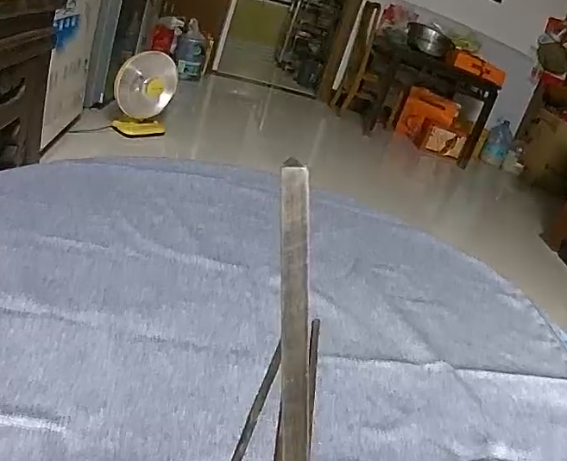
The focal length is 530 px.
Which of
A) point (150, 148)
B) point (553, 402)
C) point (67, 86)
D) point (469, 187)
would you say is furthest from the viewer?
point (469, 187)

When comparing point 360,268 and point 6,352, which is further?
point 360,268

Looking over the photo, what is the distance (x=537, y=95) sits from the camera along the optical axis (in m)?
4.46

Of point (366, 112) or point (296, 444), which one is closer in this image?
point (296, 444)

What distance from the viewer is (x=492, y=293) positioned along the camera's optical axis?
632 millimetres

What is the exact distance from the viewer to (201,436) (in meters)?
0.31

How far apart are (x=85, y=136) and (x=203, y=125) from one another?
0.79 meters

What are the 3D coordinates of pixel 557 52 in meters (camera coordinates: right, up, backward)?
(2.454, 1.810, -4.280)

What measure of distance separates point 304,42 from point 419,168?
6.616 ft

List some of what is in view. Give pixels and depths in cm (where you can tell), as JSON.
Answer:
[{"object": "flat steel utensil handle", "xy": [295, 318]}, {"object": "grey cloth", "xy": [28, 344], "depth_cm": 33.4}]

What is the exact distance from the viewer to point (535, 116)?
14.788ft

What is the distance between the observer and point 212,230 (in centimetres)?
55.6

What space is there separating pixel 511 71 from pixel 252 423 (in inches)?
190.19

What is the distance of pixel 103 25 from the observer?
8.292 ft

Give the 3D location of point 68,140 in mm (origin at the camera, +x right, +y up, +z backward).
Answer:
(-991, 470, -2343)

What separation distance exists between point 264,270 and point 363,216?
25.0cm

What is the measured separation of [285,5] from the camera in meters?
4.75

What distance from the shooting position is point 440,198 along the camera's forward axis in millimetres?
3108
